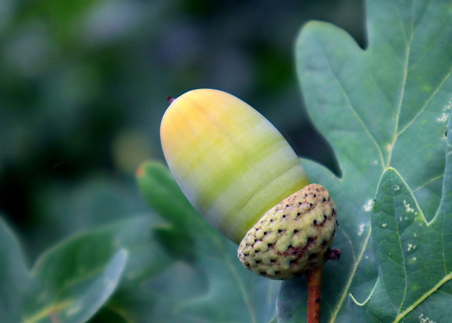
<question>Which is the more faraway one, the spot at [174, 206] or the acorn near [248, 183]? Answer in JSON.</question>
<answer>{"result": "spot at [174, 206]"}</answer>
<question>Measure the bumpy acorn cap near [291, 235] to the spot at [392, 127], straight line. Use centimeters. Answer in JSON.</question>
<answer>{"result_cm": 2.8}</answer>
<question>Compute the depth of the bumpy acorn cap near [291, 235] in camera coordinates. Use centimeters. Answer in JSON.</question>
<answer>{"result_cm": 8.9}</answer>
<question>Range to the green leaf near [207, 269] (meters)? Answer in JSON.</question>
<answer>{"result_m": 0.127}</answer>
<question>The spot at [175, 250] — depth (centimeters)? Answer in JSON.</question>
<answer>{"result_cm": 13.1}</answer>
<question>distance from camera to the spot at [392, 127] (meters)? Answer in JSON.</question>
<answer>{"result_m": 0.105}</answer>
